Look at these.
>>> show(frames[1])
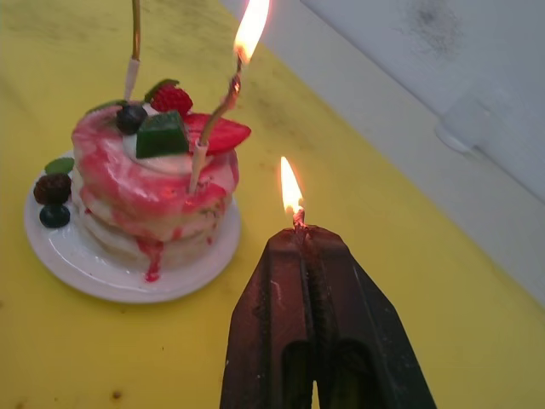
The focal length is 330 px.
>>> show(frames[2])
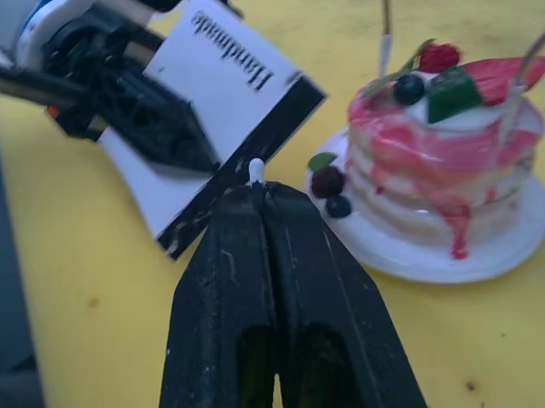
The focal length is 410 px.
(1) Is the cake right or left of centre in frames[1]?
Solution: left
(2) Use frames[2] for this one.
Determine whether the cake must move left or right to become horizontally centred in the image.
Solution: left
